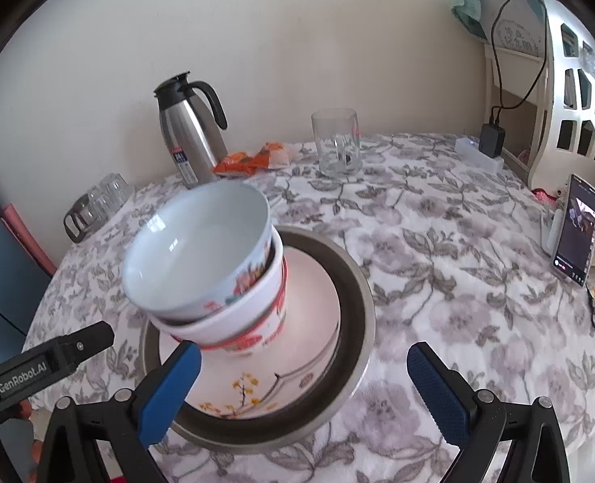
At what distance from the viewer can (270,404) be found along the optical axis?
0.518 ft

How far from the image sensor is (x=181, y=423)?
0.473ft

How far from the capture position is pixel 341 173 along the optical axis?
1.440 feet

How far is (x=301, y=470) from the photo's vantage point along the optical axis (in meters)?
0.146

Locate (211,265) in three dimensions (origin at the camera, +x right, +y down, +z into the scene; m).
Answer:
(-0.061, 0.016, 0.167)

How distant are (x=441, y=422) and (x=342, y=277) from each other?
0.533ft

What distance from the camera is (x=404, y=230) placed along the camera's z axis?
31.5cm

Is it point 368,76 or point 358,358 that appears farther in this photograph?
point 368,76

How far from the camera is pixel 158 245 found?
17.5 cm

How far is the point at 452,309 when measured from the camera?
0.736ft

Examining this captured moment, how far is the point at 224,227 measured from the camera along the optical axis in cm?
18.8

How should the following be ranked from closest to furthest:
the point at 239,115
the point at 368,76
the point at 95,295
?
the point at 95,295 → the point at 368,76 → the point at 239,115

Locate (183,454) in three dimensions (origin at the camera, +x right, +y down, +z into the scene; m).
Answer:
(-0.122, 0.215, 0.164)

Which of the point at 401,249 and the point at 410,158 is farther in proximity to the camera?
the point at 410,158

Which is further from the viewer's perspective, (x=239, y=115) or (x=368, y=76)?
(x=239, y=115)

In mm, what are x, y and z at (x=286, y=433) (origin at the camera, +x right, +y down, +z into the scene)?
(-8, 129, 132)

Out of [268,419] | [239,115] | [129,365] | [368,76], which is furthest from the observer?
[239,115]

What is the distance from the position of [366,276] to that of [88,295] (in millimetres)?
541

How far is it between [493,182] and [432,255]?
26.0cm

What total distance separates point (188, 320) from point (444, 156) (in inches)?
21.33

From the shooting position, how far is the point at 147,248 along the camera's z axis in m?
0.168

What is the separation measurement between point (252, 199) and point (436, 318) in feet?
0.703

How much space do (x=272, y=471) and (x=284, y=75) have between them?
2.324 ft
